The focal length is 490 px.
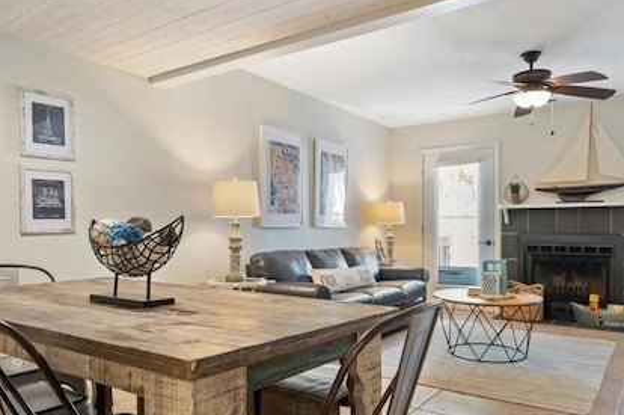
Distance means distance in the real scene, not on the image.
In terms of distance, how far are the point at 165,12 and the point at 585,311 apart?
17.2ft

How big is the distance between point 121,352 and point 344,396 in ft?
3.51

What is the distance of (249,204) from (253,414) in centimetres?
205

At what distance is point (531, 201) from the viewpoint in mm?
6077

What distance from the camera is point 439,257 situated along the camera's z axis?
672cm

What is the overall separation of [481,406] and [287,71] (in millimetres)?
3290

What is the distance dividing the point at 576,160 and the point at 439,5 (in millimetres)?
4015

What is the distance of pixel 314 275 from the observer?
466 cm

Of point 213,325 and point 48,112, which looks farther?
point 48,112

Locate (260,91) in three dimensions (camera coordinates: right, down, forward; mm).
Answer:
(-514, -1145, 4878)

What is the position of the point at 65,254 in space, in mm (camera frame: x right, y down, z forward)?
(-1662, 316, 3309)

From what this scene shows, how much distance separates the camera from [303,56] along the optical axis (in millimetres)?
4256

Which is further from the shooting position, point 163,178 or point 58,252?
point 163,178

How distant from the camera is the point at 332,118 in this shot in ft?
19.3

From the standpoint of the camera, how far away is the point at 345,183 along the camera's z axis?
6081 mm

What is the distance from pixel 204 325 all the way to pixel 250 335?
20 centimetres

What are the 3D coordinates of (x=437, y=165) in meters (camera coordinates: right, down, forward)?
(1.73, -0.58, 6.77)

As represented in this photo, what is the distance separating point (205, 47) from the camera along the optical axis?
3.25m

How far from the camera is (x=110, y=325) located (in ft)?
4.35

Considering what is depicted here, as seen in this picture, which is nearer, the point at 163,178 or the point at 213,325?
the point at 213,325

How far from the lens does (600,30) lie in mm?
3603

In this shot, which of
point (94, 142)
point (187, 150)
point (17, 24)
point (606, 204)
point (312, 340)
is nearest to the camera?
point (312, 340)

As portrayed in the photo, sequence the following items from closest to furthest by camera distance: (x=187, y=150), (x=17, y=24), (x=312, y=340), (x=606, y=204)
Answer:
(x=312, y=340)
(x=17, y=24)
(x=187, y=150)
(x=606, y=204)
